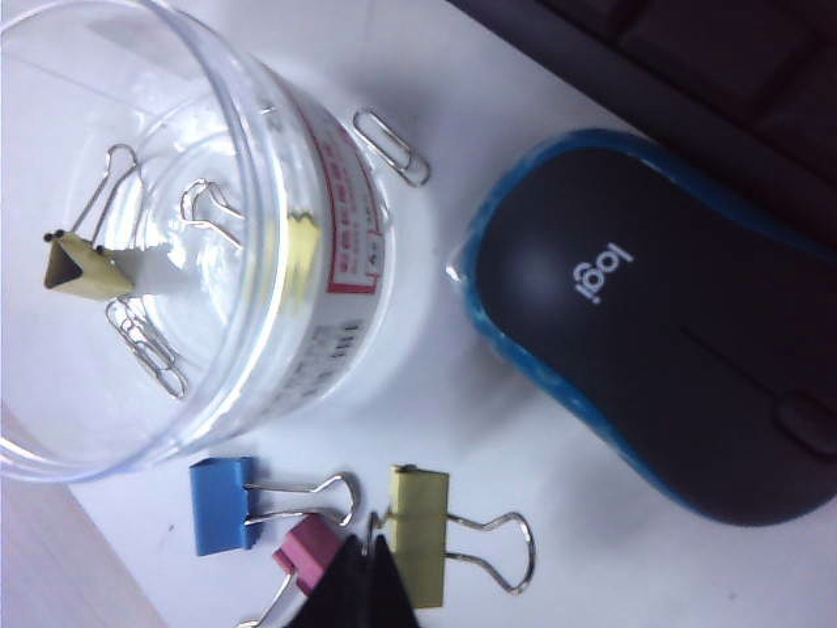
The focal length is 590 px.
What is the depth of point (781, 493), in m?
0.12
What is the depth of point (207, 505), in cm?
17.1
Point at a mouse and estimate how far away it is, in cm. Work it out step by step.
Location: (651, 300)
Opposite edges: (604, 439), (747, 201)
Span in pixels = √((747 - 604)² + (439 - 201)²) = 278 px
Real span ≈ 5.4 cm
Depth = focal length × real span / span in pixels = 590 × 5.4 / 278 = 11.5 cm
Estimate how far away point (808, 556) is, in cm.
13.5
